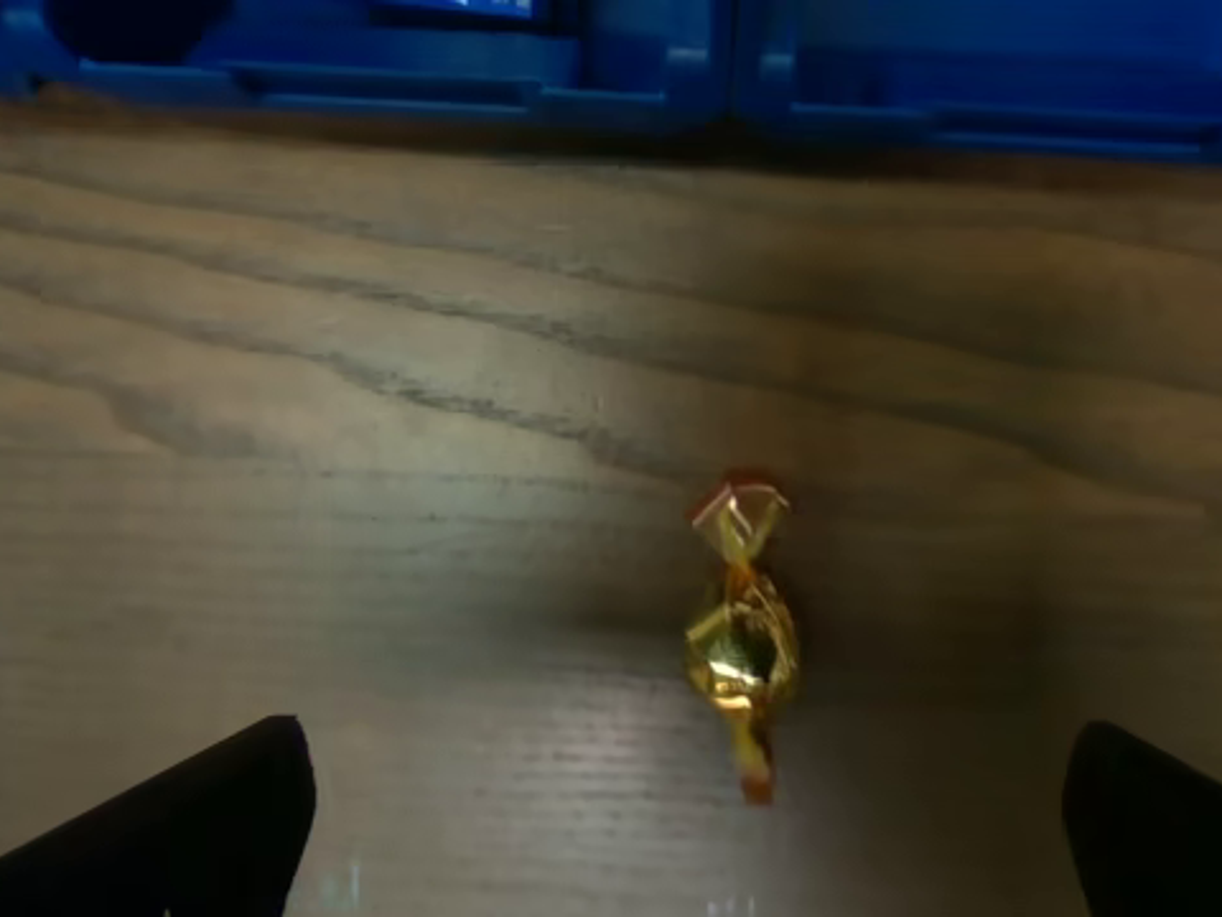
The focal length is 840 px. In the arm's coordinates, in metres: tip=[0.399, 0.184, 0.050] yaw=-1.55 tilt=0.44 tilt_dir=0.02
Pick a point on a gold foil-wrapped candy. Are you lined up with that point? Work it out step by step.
Gold foil-wrapped candy: pixel (742, 635)
Where the gripper would land: (699, 615)
Offset right in the image ≈ 0.008 m
Offset up in the image ≈ -0.003 m
Image right, in the arm's axes = (cos(yaw), sin(yaw)) = (cos(-1.55), sin(-1.55)) = (0.021, -1.000)
Image up, in the arm's axes = (-sin(yaw), cos(yaw)) = (1.000, 0.021)
Move = offset right · image right + offset up · image up = 0.008 · (0.021, -1.000) + (-0.003) · (1.000, 0.021) = (-0.003, -0.008) m
Target = tip + move = (0.399, 0.184) + (-0.003, -0.008) = (0.396, 0.176) m
Distance to move = √((-0.003)² + (-0.008)²) = 0.009 m
Lined up (within 0.02 m)? 0.009 < 0.02, so yes
